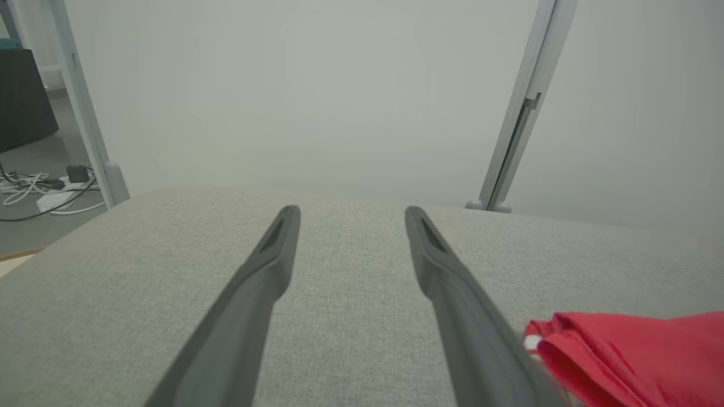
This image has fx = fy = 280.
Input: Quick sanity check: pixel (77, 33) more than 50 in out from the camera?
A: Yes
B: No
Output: B
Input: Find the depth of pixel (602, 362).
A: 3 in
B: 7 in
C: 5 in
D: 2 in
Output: B
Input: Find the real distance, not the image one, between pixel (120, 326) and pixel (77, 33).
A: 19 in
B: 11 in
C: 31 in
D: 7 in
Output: C
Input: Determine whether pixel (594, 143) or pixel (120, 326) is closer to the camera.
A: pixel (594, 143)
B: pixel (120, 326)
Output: B
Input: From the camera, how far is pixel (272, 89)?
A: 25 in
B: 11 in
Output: A
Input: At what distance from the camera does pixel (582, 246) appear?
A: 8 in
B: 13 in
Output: B
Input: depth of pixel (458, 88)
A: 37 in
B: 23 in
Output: B
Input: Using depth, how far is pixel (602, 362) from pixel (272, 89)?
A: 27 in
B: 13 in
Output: A
